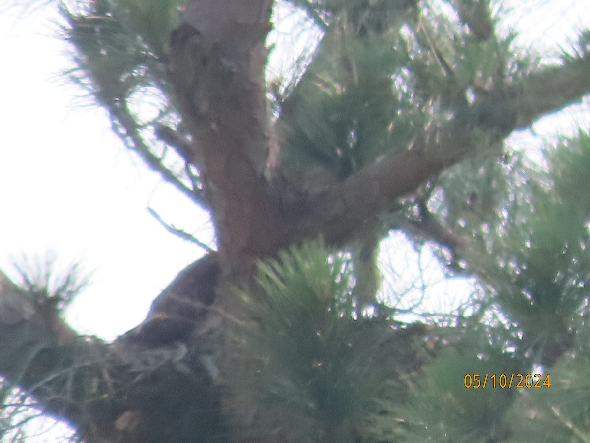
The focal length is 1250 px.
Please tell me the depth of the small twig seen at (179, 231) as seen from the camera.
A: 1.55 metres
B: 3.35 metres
B: 3.35 metres
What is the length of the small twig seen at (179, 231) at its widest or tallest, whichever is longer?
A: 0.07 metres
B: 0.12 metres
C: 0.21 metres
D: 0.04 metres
C: 0.21 metres
